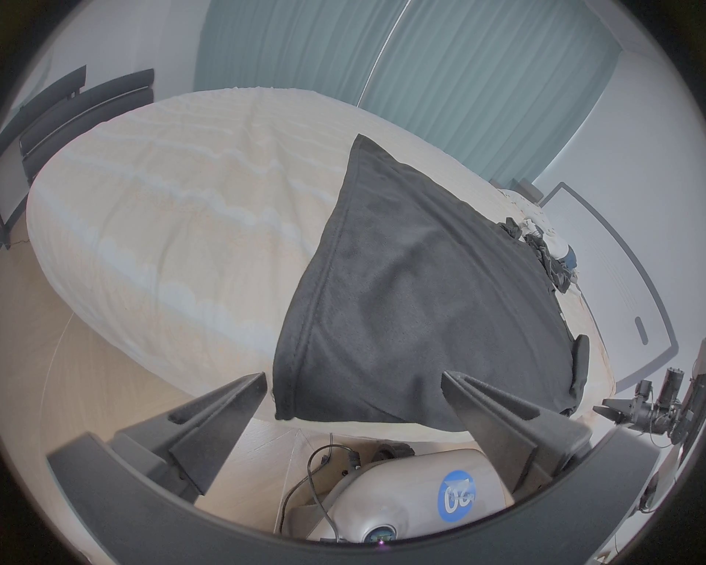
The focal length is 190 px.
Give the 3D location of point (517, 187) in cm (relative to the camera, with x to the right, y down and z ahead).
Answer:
(154.4, -89.3, 130.8)

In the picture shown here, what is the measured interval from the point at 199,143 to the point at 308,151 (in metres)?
0.151

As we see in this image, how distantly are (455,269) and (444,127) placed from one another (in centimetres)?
167.6

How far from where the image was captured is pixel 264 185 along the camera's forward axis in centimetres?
15.8

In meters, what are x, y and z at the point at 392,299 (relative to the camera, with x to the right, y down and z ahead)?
(0.028, 0.012, 0.133)

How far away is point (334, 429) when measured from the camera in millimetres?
103

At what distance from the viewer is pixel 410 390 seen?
109 millimetres

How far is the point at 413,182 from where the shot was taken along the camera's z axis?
290 millimetres

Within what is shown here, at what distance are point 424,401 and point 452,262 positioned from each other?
14.6 cm

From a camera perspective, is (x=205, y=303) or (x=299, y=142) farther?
(x=299, y=142)

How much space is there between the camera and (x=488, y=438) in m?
0.049

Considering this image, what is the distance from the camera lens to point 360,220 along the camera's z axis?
0.169 meters

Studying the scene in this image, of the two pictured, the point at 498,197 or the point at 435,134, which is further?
the point at 435,134

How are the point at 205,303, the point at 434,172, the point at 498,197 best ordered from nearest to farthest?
the point at 205,303 < the point at 434,172 < the point at 498,197

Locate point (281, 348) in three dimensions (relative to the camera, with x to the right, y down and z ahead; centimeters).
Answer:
(-3.7, 3.4, 9.4)

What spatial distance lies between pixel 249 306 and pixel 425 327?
11.8 cm

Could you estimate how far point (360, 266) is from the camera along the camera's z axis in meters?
0.137

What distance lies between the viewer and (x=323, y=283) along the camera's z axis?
0.118 metres

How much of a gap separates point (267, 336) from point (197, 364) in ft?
0.171

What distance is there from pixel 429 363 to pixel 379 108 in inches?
68.10

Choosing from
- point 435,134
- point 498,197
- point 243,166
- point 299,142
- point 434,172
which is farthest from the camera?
point 435,134

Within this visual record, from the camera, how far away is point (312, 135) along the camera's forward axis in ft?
0.956

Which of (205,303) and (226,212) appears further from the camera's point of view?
(226,212)
